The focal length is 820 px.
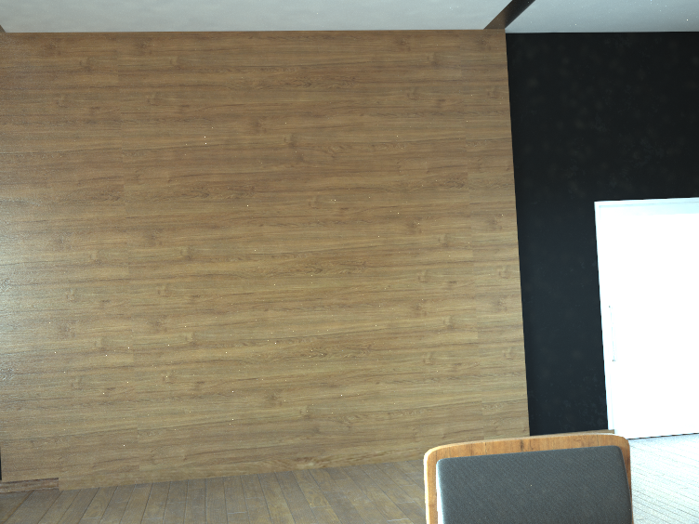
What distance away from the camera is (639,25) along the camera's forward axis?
297 inches

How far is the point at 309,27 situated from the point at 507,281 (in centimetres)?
277

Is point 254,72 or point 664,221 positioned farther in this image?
point 664,221

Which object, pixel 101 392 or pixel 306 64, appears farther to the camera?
pixel 306 64

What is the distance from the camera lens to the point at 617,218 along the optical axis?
761 cm

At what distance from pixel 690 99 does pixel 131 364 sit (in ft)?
18.3

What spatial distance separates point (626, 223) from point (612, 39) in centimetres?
169

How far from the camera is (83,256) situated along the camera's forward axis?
262 inches

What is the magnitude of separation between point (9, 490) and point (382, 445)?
3071mm

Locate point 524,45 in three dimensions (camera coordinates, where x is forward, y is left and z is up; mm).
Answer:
(7521, -1575, 1943)

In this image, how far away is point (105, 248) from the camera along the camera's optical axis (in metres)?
6.69

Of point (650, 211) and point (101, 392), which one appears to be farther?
point (650, 211)

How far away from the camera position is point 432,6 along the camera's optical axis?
21.9 feet

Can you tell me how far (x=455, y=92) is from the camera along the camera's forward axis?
7277 millimetres

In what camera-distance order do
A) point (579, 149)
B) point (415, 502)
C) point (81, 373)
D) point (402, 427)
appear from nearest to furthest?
point (415, 502) < point (81, 373) < point (402, 427) < point (579, 149)

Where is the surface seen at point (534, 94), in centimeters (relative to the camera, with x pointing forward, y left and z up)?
(751, -167, 151)

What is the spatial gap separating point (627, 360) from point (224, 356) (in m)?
3.66

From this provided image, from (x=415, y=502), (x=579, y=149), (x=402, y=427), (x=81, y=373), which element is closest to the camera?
(x=415, y=502)

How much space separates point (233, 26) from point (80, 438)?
3599mm

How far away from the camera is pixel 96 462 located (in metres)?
6.58

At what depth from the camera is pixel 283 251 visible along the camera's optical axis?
694 cm

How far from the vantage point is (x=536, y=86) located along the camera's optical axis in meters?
7.52

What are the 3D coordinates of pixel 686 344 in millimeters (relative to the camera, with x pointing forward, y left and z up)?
(7665, -3106, -761)
